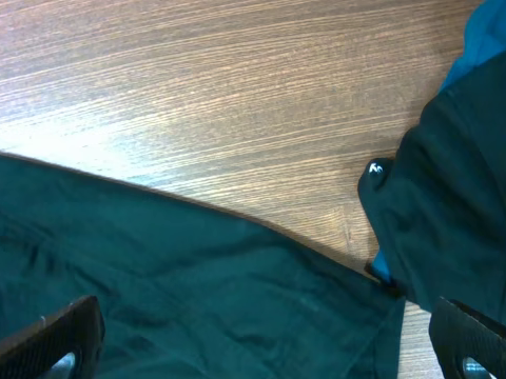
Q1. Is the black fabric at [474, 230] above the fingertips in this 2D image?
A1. yep

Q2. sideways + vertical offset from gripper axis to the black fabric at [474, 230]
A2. right 15.2 centimetres / down 6.5 centimetres

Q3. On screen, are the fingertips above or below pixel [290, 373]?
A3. above

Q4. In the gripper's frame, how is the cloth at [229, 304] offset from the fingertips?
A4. left 4.0 centimetres / down 14.6 centimetres / forward 15.8 centimetres

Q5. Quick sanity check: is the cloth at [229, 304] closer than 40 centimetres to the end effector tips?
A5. yep

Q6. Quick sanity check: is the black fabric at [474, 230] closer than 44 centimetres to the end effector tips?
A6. yep

